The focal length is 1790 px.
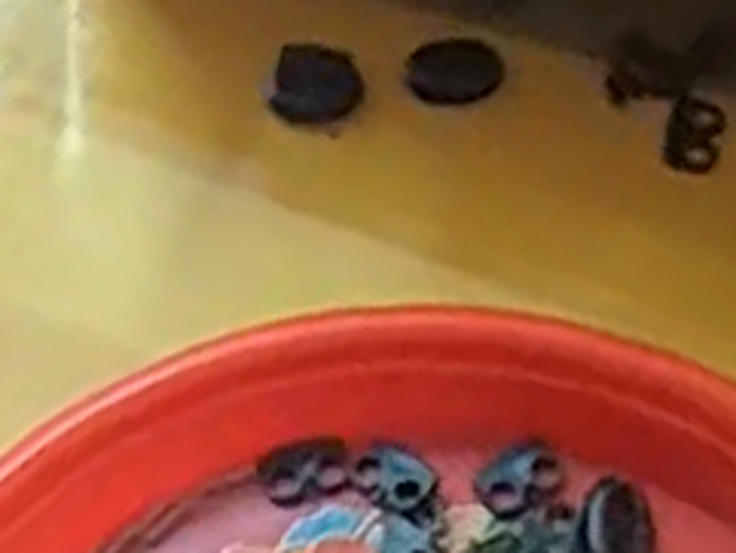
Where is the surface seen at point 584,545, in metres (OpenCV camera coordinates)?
(0.043, 0.053, 0.359)

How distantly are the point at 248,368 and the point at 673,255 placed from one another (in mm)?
105

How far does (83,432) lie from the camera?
0.35 metres

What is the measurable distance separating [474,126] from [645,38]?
0.04 meters

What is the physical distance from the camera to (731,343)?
389 millimetres

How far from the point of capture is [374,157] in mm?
413

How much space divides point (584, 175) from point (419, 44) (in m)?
0.05

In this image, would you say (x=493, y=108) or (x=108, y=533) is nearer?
(x=108, y=533)

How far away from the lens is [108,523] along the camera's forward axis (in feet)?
1.18

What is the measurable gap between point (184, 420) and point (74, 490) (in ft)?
0.08

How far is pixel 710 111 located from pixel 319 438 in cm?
12.1

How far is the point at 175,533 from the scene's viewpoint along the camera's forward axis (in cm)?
36.5

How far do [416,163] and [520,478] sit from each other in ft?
0.27

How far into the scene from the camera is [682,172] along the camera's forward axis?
406 millimetres

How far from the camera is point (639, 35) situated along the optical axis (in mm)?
415

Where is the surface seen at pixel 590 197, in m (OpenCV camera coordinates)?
(0.051, -0.018, 0.407)

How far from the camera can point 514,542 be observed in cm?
36.2

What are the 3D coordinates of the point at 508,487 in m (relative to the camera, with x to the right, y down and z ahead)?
(0.029, 0.043, 0.369)

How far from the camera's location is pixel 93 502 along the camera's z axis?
355 millimetres

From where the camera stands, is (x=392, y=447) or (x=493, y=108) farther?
(x=493, y=108)
